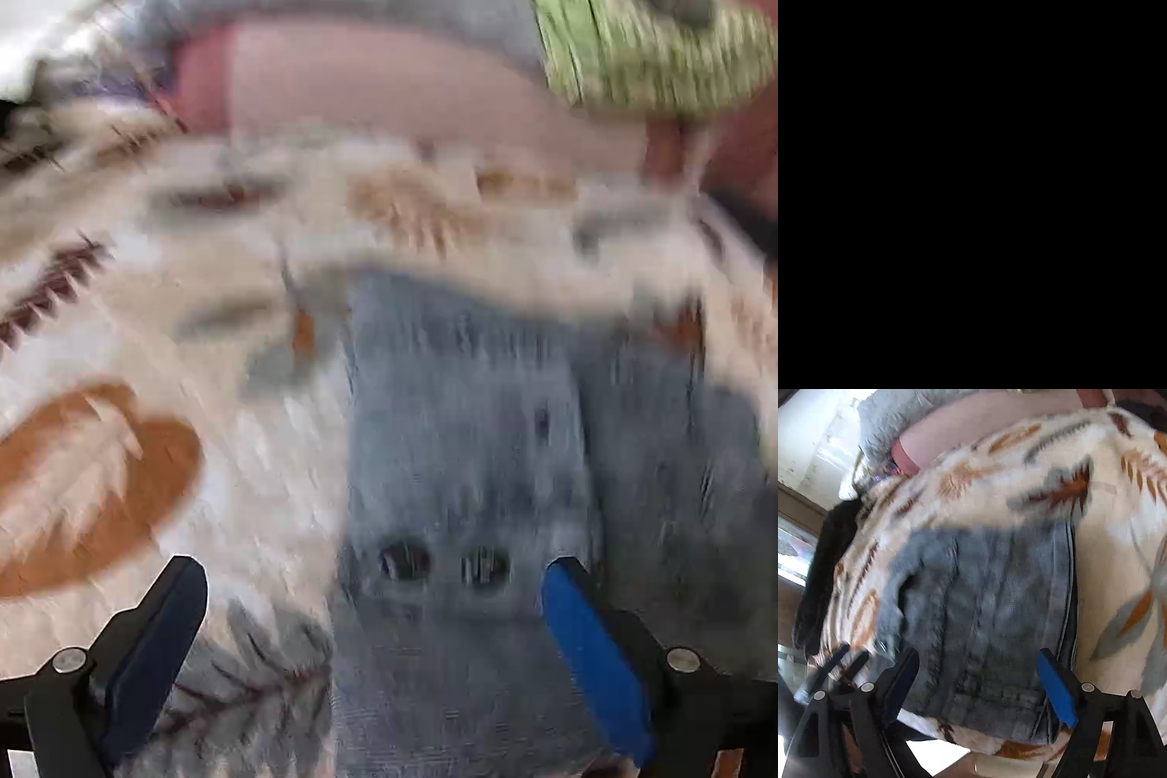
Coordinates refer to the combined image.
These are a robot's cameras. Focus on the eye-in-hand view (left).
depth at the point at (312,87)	54.6 cm.
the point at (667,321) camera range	33.4 cm.
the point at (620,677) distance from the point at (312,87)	67.9 cm.
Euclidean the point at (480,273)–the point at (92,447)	27.3 cm.
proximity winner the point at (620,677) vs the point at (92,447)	The point at (620,677).
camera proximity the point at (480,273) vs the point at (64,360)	The point at (64,360).
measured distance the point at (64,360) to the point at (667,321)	42.3 cm.
